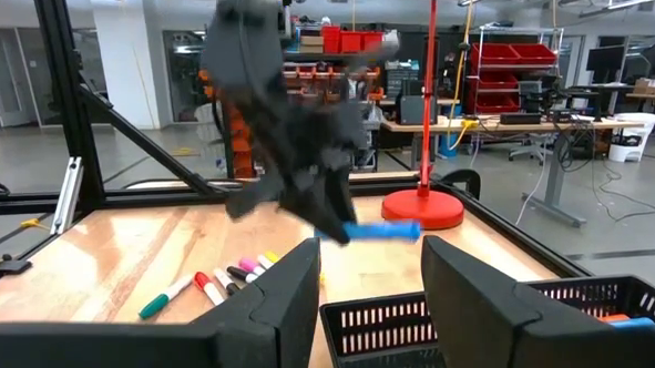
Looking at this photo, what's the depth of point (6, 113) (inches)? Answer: 195.7 in.
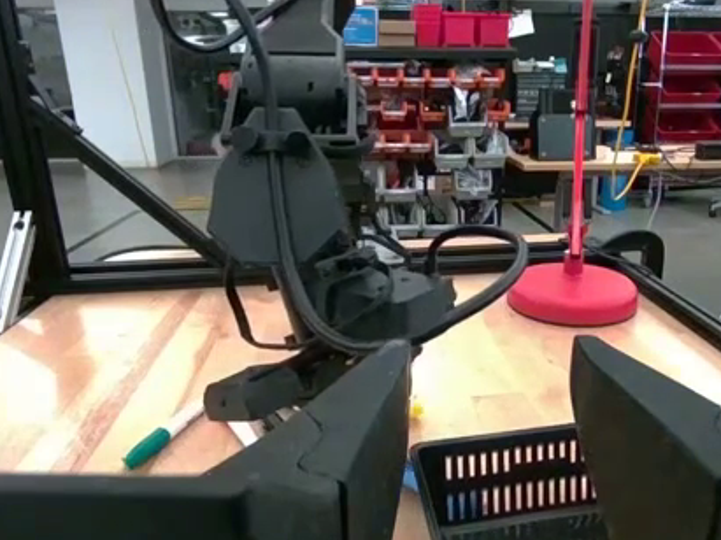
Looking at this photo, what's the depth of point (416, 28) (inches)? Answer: 85.2 in.
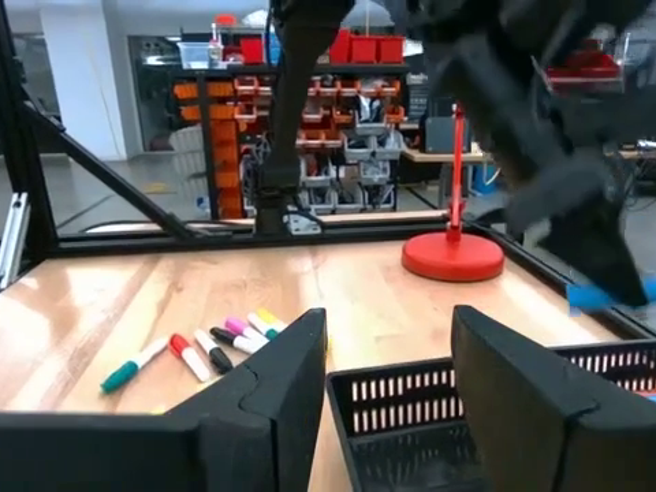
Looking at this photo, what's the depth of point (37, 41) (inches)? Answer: 183.8 in.
